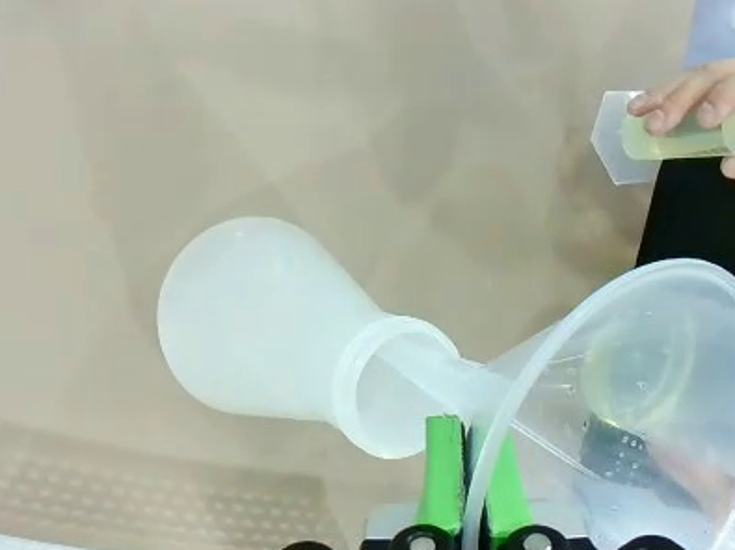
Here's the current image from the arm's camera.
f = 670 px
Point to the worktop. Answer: [71, 112]
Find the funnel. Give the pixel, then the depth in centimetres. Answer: [646, 392], 17.0 centimeters
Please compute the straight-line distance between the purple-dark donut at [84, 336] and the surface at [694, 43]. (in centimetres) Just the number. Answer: Not visible.
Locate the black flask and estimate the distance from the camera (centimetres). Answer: Can't see any black flask.
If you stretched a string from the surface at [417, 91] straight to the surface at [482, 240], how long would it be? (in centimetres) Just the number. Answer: 10.6
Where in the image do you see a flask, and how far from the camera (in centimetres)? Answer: [265, 335], 26.6 centimeters
